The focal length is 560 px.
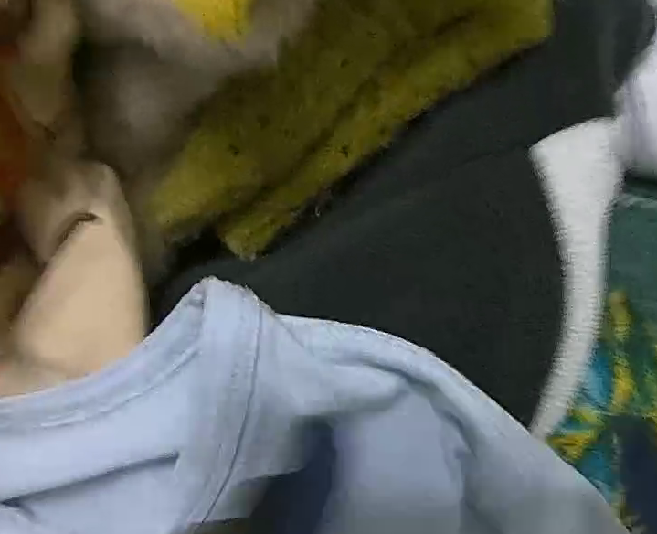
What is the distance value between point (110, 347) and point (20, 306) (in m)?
0.03

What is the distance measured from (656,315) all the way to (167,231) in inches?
5.79

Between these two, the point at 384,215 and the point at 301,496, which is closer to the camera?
the point at 301,496

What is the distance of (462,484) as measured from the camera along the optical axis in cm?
11.0

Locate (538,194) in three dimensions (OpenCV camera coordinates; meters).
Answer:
(0.048, -0.017, 0.122)

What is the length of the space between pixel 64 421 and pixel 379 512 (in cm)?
7.3

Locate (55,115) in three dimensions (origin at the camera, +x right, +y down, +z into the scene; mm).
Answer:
(-67, -35, 120)

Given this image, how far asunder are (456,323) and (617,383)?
68mm

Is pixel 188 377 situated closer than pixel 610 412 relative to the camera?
Yes

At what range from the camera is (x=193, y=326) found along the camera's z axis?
0.11 m

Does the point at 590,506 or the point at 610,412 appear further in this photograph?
the point at 610,412

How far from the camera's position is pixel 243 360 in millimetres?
107

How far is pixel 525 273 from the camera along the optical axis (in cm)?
12.0

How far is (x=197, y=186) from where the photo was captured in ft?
0.46

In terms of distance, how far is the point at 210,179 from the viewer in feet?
0.46

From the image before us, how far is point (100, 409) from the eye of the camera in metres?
0.11

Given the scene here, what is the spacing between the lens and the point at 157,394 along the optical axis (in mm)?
111

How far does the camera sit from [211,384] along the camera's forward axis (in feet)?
0.35

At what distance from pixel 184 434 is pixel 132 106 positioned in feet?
0.25

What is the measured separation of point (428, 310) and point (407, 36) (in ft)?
0.22

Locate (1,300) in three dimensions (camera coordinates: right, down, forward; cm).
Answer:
(-8.1, 0.7, 11.9)
